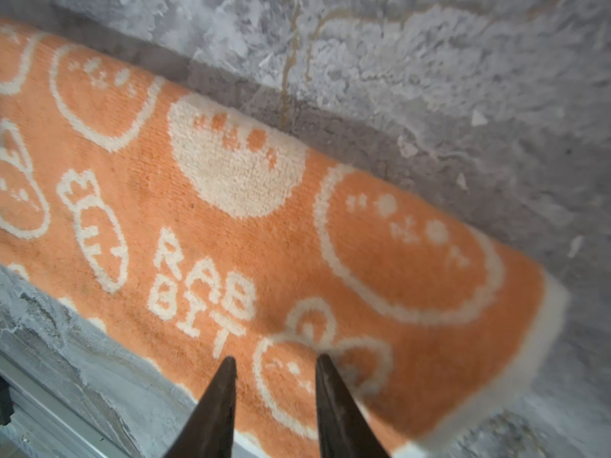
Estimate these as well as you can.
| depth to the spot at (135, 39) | 0.098 m. |
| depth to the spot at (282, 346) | 0.102 m. |
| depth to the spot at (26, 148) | 0.102 m. |
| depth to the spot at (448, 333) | 0.082 m. |
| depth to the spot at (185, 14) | 0.090 m. |
